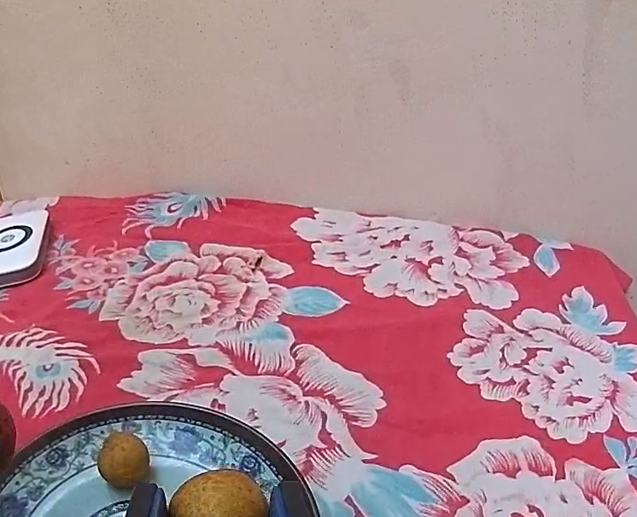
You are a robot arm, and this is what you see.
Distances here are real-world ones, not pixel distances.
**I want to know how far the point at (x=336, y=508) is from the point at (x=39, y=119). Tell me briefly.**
About 39.9 centimeters apart.

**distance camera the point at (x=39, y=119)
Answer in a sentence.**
The point at (x=39, y=119) sits about 40.8 centimeters away.

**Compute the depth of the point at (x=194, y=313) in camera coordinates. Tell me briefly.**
Maybe 31.1 centimeters.

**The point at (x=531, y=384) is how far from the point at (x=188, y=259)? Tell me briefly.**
Best guess: 23.9 centimeters.

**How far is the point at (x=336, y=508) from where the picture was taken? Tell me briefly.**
About 20.2 centimeters from the camera.

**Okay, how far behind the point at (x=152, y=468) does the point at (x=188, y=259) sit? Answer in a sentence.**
I'd say 15.5 centimeters.

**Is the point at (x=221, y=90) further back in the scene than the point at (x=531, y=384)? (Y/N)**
Y

